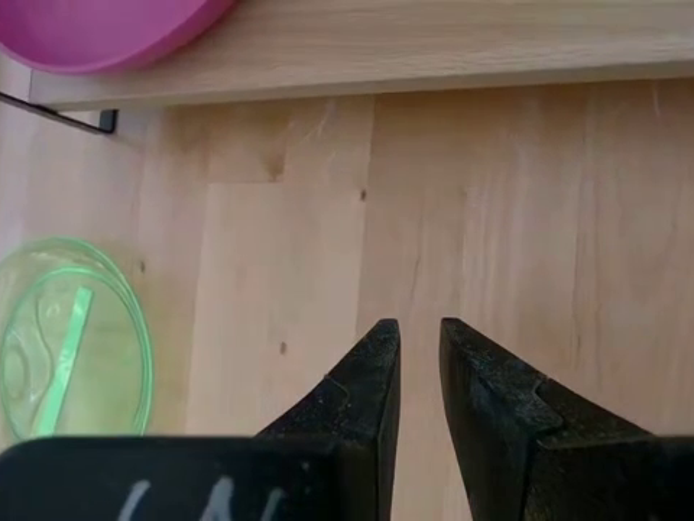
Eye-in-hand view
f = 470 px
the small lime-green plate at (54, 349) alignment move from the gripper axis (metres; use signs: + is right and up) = [-0.21, -0.09]
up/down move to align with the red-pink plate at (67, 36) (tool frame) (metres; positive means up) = 0.08
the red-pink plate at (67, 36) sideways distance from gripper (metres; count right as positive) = -0.15
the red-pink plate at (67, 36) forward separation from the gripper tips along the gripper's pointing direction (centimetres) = 14
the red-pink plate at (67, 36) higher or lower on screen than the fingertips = higher
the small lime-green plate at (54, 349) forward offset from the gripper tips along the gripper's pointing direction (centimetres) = 15
